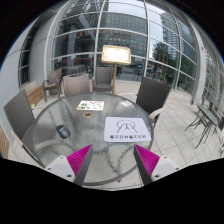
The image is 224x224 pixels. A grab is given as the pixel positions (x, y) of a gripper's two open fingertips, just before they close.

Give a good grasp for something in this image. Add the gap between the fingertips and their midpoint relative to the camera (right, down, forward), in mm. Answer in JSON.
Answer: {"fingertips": [[57, 134], [68, 128]], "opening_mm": 82, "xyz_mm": [-281, 114, 435]}

